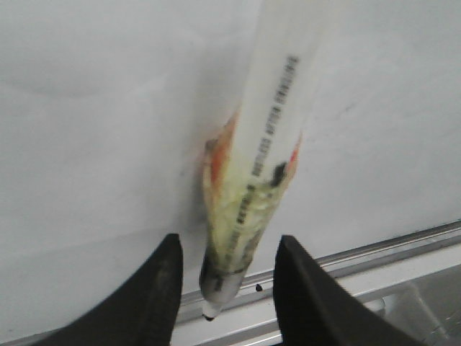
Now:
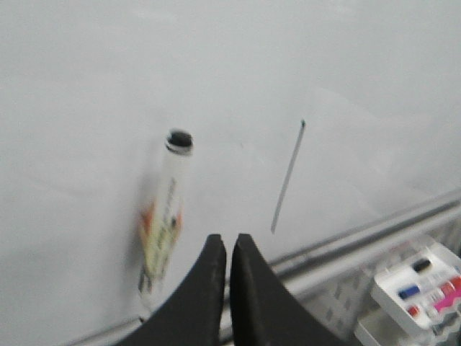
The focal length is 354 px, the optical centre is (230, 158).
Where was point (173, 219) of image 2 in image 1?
[279, 167]
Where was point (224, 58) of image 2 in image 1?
out of view
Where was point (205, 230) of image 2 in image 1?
[340, 180]
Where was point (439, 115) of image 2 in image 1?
out of view
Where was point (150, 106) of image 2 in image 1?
out of view
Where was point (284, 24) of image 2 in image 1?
out of view
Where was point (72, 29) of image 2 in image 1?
out of view
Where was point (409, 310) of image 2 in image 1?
out of view
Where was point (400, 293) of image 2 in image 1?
out of view
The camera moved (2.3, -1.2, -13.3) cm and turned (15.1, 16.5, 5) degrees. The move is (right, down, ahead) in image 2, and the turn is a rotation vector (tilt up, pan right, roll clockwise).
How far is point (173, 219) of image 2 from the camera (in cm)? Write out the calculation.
In image 1: (279, 167)
Lens distortion: small
With the camera's turn undone = (279, 167) rotated by (-15.1, -16.5, -5) degrees = (181, 264)
Disparity in y = 264 - 219 = 45 px
Pixels from centre = 264 - 158 = 106 px
Depth = (focal length * move down - pixels from centre * move ahead) / disparity = (354 * (-1.2) - 106 * (-13.3)) / 45 = (-424.8 - (-1409.8)) / 45 = 985 / 45 = 21.9 cm
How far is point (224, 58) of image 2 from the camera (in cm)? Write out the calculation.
In image 1: out of view, so can't triangulate
Depth by eye: about 20.3 cm
